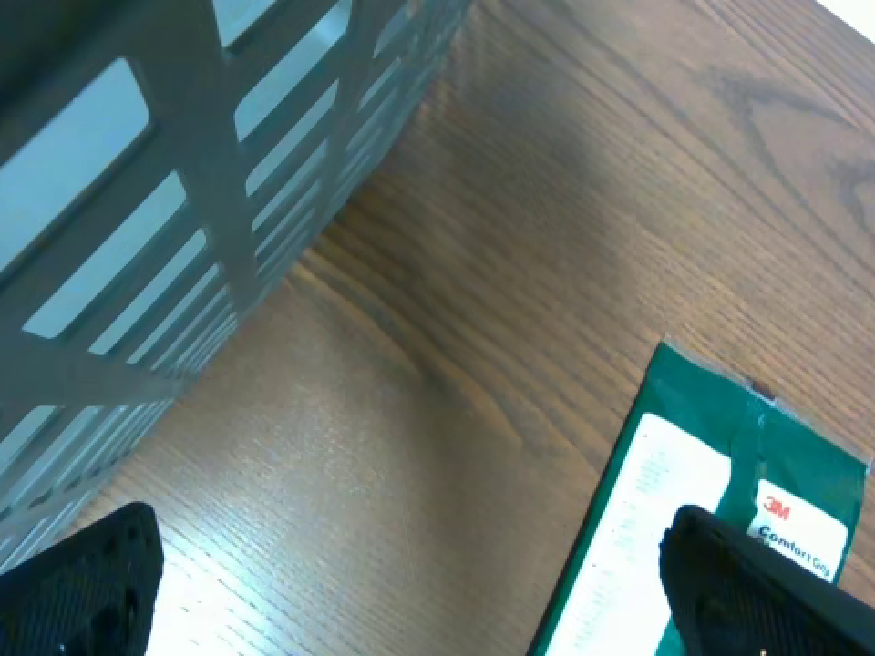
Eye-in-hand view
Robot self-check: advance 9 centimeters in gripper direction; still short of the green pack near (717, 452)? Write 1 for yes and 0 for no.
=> 1
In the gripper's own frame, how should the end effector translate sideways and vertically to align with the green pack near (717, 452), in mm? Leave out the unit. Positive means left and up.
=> (-160, -118)
